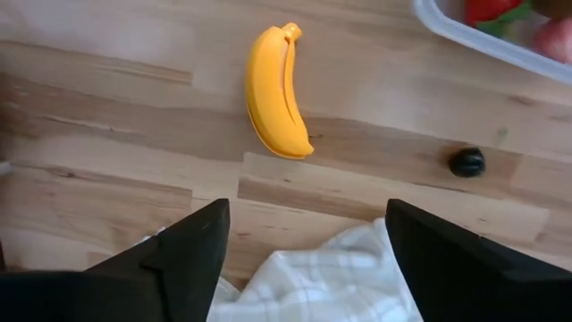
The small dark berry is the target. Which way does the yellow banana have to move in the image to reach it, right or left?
right
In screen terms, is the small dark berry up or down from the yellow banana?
down
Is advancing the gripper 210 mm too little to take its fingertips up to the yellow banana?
No.
